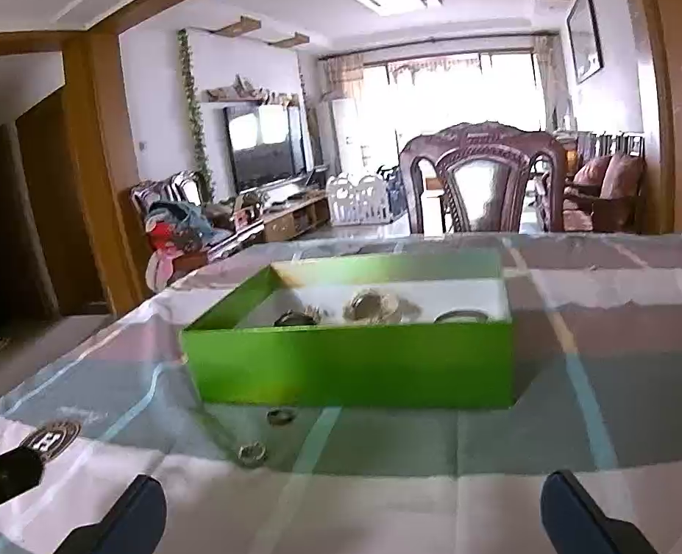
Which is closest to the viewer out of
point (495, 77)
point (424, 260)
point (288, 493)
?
point (288, 493)

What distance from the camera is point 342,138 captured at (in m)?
6.06

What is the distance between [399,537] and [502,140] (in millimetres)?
1091

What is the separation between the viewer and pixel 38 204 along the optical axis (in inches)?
138.13

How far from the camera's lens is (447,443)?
295 millimetres

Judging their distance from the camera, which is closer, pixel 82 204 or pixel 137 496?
pixel 137 496

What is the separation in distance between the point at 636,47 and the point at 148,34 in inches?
146.20

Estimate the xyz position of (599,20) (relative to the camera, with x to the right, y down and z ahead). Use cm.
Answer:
(205.3, -221.3, 284.7)

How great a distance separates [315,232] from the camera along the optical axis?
16.419 feet

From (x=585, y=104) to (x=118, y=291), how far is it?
15.686 feet

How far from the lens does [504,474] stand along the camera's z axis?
0.830 feet

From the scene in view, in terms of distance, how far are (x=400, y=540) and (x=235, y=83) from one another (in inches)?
196.15

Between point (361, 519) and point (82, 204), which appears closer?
point (361, 519)

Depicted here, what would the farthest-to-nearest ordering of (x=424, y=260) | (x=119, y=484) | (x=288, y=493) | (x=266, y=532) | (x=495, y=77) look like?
1. (x=495, y=77)
2. (x=424, y=260)
3. (x=119, y=484)
4. (x=288, y=493)
5. (x=266, y=532)

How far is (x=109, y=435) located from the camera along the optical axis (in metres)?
0.36

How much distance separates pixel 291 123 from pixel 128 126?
2.68 metres

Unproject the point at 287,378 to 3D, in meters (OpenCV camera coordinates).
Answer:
(-0.044, 0.082, 0.360)

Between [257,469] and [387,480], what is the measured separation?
9.4cm

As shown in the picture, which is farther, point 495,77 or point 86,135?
point 495,77

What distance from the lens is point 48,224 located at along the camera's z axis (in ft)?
11.63

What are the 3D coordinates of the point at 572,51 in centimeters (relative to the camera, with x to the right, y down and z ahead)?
(248.8, -260.9, 411.4)

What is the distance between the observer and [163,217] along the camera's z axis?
320.9cm

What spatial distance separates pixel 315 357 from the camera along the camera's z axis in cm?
34.6
